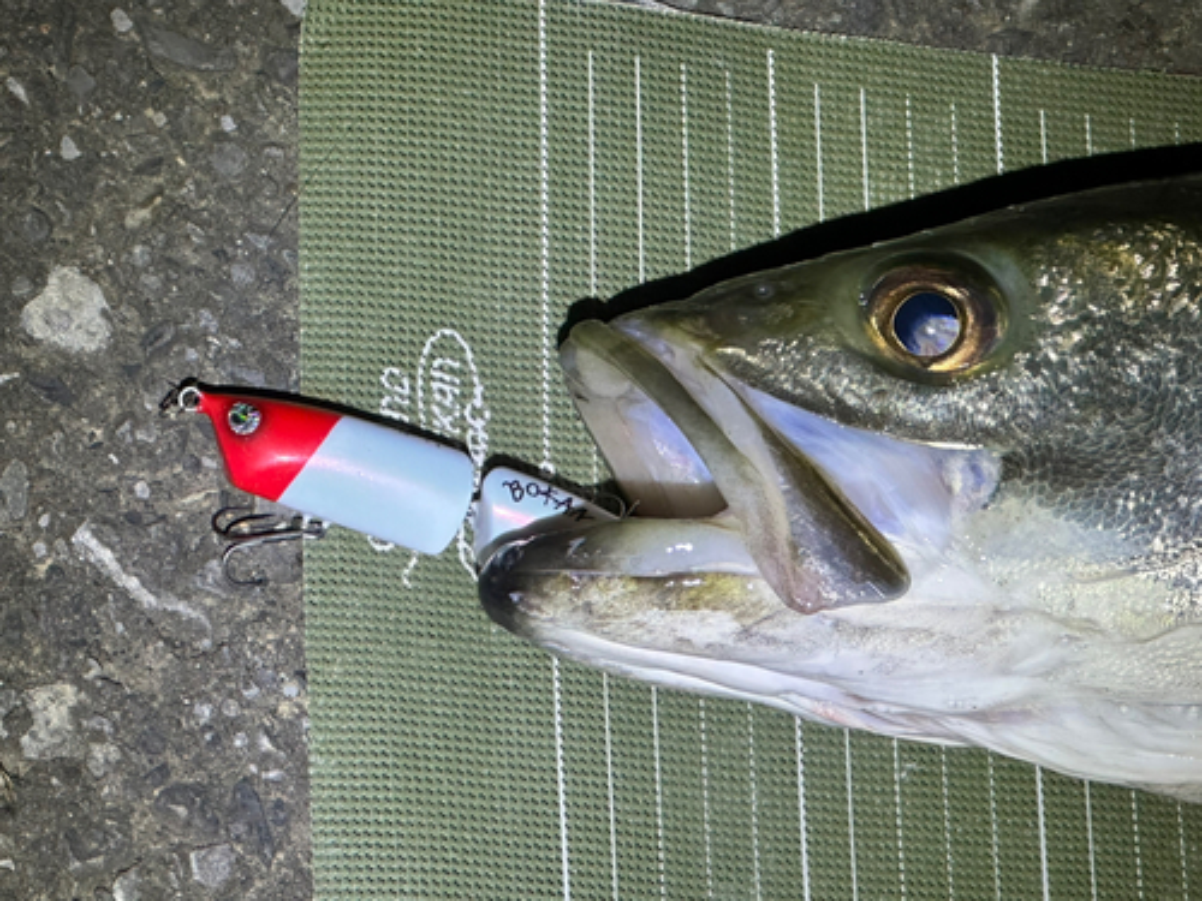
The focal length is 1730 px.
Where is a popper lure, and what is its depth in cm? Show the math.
Pixel: (359, 476)
Edges: (162, 409), (609, 515)
Size in pixels = √((609 − 162)² + (515 − 409)²) = 459 px
Real size ≈ 9.4 cm
Distance from the camera = focal length × real size ÷ size in pixels = 1730 × 9.4 ÷ 459 = 35.4 cm
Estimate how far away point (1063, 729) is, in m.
0.327
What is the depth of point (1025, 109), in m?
0.409
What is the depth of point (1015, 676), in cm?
31.4
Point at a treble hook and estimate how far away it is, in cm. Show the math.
Pixel: (260, 534)
Edges: (227, 544), (328, 524)
Size in pixels = √((328 − 227)² + (544 − 524)²) = 103 px
Real size ≈ 2.2 cm
Distance from the camera = focal length × real size ÷ size in pixels = 1730 × 2.2 ÷ 103 = 37.0 cm
